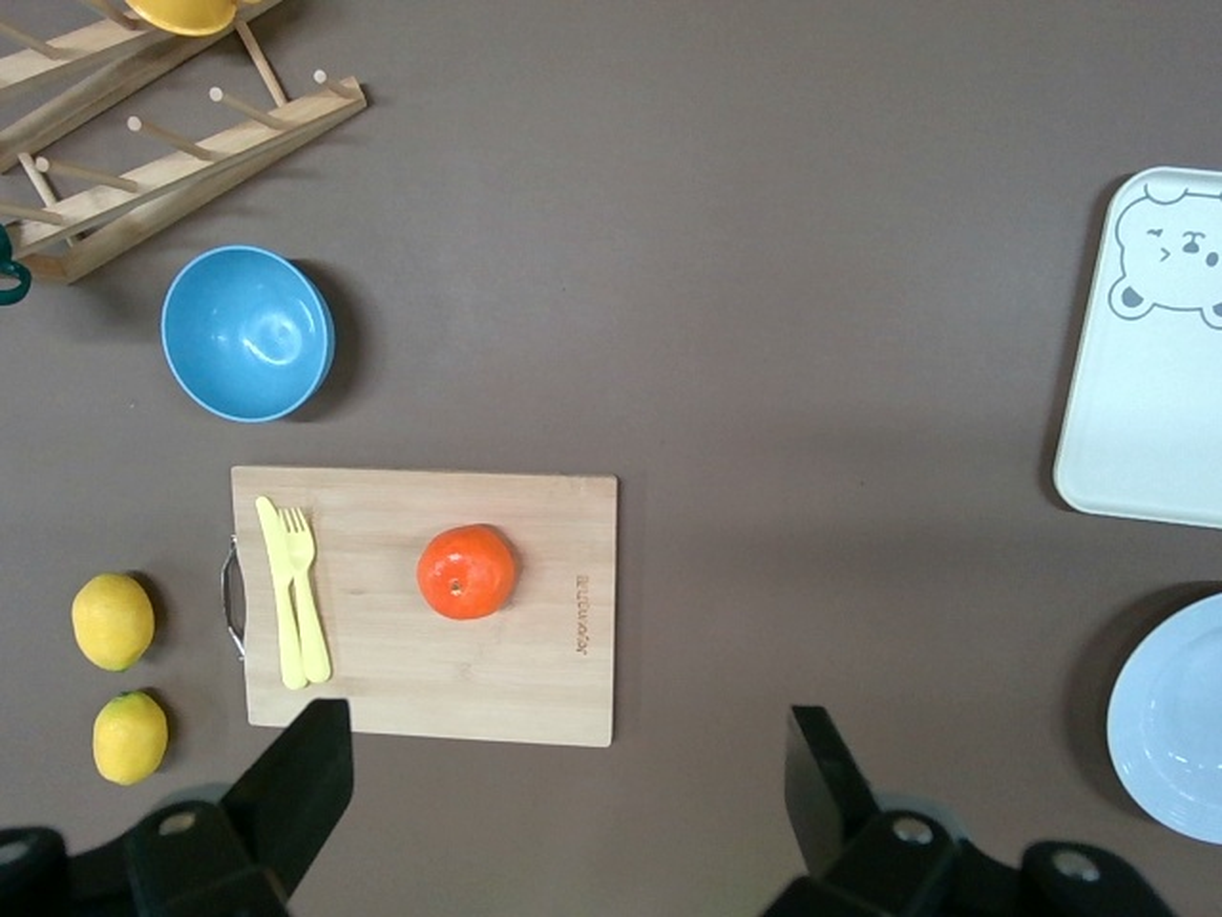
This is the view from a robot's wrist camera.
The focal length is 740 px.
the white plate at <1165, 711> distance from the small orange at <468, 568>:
58.2 centimetres
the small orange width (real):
7.3 centimetres
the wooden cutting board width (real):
32.4 centimetres
